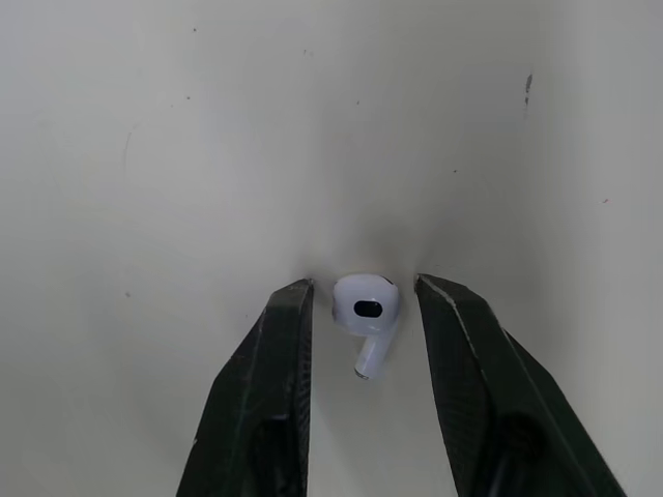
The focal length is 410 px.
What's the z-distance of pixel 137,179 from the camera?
approximately 9.9 centimeters
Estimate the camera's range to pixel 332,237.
approximately 10.3 centimeters
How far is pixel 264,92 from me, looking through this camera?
approximately 9.1 centimeters
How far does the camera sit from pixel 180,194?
approximately 10.0 centimeters
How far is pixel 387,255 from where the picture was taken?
approximately 10.4 centimeters
